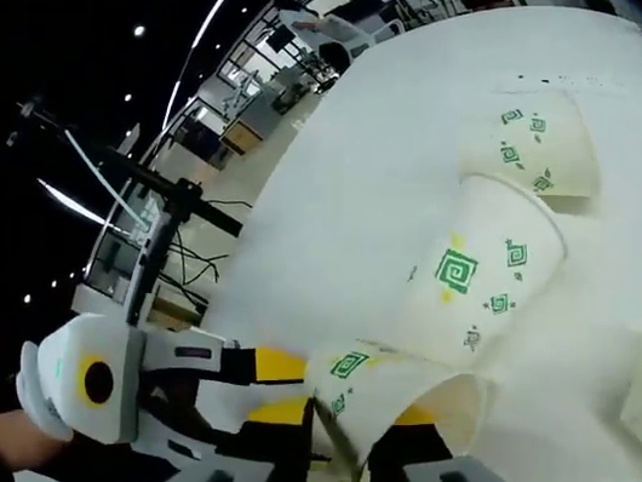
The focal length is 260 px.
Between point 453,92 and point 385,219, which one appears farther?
point 453,92

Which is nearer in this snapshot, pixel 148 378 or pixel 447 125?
pixel 148 378

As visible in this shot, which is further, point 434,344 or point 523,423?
point 434,344

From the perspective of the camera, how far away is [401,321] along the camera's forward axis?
0.533 ft

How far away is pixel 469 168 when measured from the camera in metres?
0.19

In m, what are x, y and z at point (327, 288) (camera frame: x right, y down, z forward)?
(0.006, 0.045, 0.237)

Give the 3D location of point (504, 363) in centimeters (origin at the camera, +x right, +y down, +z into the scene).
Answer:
(10.3, 6.6, 10.1)

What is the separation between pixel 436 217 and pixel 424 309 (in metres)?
0.08

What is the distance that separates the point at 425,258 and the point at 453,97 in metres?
0.23

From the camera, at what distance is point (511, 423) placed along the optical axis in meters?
0.08

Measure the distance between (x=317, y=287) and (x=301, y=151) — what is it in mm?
337

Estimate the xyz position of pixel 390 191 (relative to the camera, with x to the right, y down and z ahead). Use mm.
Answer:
(69, -50, 244)

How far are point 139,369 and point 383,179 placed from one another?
273 mm

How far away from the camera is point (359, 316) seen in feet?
0.64

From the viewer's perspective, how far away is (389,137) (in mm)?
297

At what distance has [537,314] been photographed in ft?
0.33

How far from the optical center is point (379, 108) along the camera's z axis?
361 millimetres

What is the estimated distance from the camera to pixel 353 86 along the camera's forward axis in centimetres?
52.4

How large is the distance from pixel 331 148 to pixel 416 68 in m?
0.23

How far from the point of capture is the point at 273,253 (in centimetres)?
35.0

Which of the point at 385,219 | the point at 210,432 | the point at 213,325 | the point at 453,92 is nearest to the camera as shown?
the point at 210,432

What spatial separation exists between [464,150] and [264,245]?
0.30m

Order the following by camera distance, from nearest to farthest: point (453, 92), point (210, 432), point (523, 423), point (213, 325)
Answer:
point (523, 423) → point (210, 432) → point (453, 92) → point (213, 325)
